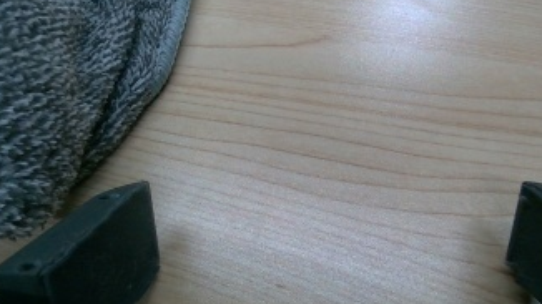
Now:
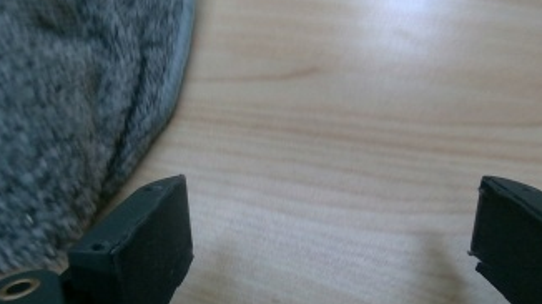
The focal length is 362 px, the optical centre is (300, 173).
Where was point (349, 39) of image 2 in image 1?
[364, 7]
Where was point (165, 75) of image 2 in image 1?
[161, 38]
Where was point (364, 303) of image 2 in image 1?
[382, 289]
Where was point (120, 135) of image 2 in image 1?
[108, 96]
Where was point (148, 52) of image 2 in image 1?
[143, 12]
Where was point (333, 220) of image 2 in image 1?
[346, 197]
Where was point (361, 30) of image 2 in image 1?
out of view
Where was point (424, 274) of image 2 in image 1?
[450, 259]
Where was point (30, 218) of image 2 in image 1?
out of view
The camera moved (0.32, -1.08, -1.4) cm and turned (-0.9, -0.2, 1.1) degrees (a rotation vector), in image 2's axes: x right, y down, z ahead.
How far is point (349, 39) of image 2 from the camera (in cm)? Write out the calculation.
In image 1: (364, 7)
Lens distortion: small
Corrected for the turn = (364, 7) rotated by (0.9, 0.2, -1.1) degrees = (363, -1)
Shift in y = -1 - 39 = -40 px
Pixels from centre = -1 - 173 = -174 px
Depth = (focal length × move down - pixels from centre × move ahead) / shift = (362 × (-1.08) - (-174) × (-1.4)) / (-40) = (-390.96 - 243.6) / (-40) = -634.56 / (-40) = 15.9 cm
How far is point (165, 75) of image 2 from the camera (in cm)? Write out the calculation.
In image 1: (161, 38)
Lens distortion: small
Corrected for the turn = (161, 38) rotated by (0.9, 0.2, -1.1) degrees = (159, 34)
Shift in y = 34 - 75 = -41 px
Pixels from centre = 34 - 173 = -139 px
Depth = (focal length × move down - pixels from centre × move ahead) / shift = (362 × (-1.08) - (-139) × (-1.4)) / (-41) = (-390.96 - 194.6) / (-41) = -585.56 / (-41) = 14.3 cm
